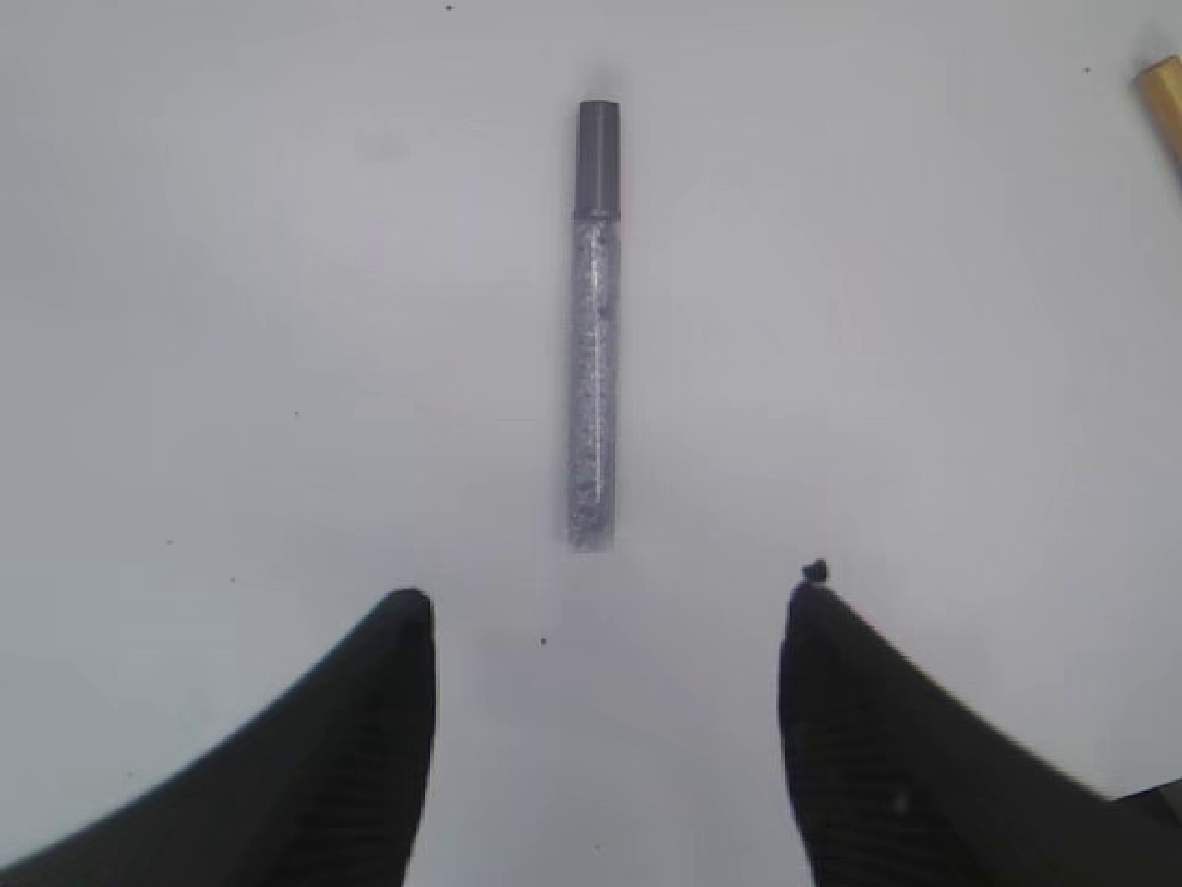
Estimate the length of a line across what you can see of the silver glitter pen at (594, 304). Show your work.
True span ≈ 12.9 cm
Edges: (590, 549), (598, 100)
Span in the image = √((598 − 590)² + (549 − 100)²) = 449 px
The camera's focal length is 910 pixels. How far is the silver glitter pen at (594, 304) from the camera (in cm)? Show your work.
Distance from the camera = focal length × true span ÷ span in the image = 910 × 12.9 ÷ 449 = 26.1 cm
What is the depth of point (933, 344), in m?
0.280
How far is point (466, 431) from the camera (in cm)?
27.0
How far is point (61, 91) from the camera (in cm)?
25.0
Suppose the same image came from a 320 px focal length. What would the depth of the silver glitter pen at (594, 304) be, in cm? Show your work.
Distance from the camera = focal length × true span ÷ span in the image = 320 × 12.9 ÷ 449 = 9.2 cm
